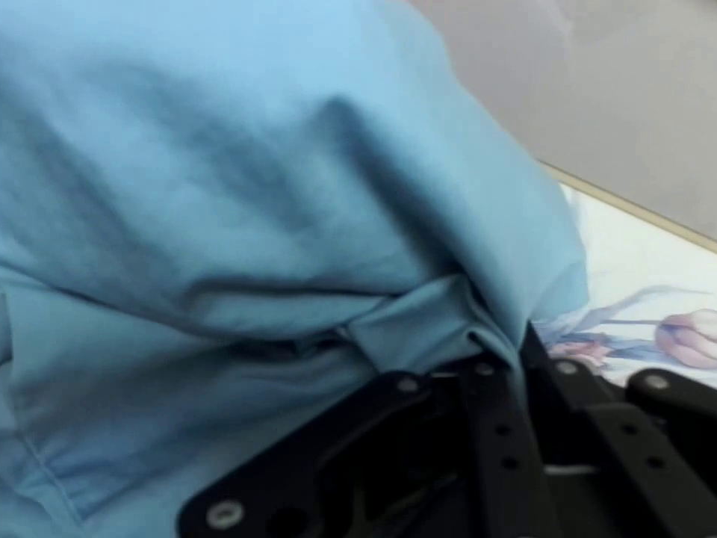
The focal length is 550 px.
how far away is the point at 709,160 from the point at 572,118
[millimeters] Roughly 63 mm in a straight line.
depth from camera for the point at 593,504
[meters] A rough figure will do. That's 0.09 m.
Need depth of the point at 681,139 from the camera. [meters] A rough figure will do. Looks like 0.23 m.
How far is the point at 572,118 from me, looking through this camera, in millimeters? That's 237 mm.
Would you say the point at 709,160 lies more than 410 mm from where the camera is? No
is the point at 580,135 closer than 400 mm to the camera Yes
